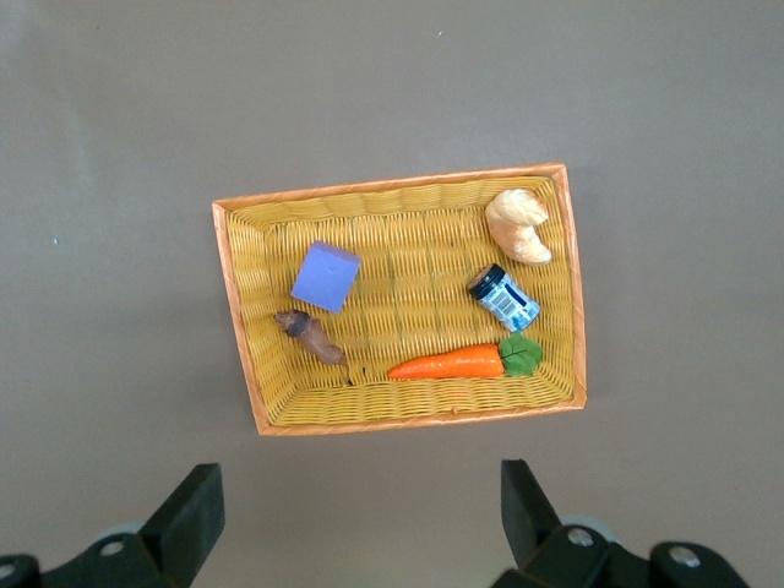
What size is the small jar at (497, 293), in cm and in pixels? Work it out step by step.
True size ≈ 8.2 cm
Edges: (479, 275), (529, 325)
Apparent size = √((529 - 479)² + (325 - 275)²) = 71 px
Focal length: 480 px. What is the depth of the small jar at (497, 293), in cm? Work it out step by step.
Depth = focal length × true size / apparent size = 480 × 8.2 / 71 = 55.4 cm
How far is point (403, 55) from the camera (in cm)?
55.5
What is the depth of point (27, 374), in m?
0.627
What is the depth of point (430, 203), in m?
0.559
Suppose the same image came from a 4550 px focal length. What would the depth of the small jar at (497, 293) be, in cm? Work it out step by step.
Depth = focal length × true size / apparent size = 4550 × 8.2 / 71 = 525.5 cm
